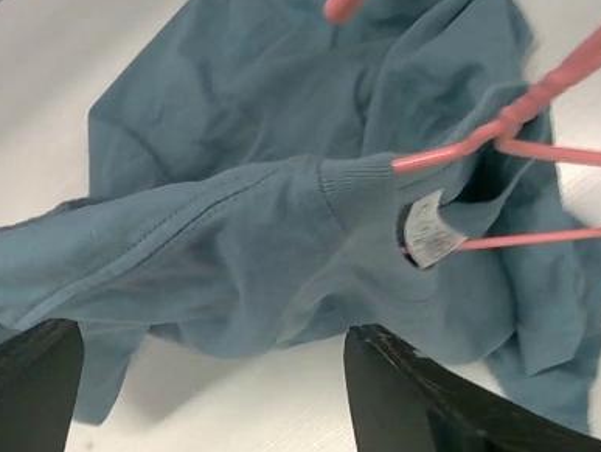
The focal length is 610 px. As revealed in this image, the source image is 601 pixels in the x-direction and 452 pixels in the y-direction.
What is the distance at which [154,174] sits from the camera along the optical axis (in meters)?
0.497

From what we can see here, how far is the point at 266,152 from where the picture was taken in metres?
0.483

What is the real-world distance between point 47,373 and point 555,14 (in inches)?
20.00

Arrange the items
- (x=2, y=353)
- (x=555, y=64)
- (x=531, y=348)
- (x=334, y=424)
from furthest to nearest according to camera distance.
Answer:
(x=555, y=64)
(x=334, y=424)
(x=531, y=348)
(x=2, y=353)

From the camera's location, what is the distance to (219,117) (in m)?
0.501

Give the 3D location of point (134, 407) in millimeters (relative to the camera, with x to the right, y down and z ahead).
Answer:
(-138, 152, 487)

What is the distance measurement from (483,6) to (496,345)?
0.811ft

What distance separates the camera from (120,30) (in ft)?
1.838

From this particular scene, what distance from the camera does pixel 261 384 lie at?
0.480 metres

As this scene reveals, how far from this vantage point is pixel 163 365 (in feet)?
1.611

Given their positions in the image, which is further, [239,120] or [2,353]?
[239,120]

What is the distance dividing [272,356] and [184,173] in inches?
6.56

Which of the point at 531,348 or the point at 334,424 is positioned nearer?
the point at 531,348

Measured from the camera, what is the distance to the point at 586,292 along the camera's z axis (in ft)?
1.475

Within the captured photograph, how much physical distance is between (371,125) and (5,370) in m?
0.409

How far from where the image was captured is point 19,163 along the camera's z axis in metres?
0.545

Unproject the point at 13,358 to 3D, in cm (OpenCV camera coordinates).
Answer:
(-5.3, 2.4, 10.5)

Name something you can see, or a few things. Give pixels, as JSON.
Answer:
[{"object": "small white neck label", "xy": [426, 229]}]
